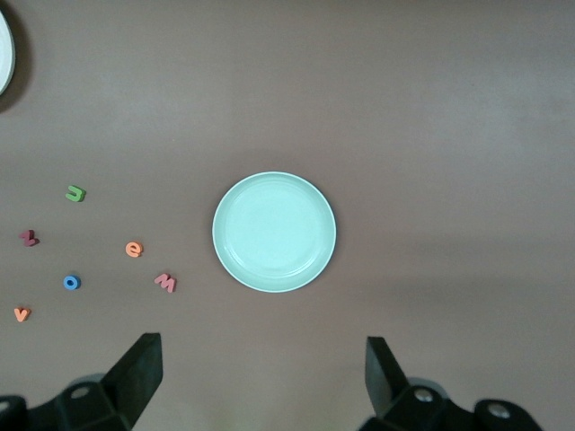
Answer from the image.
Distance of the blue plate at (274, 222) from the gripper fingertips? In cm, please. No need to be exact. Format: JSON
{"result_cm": 42}
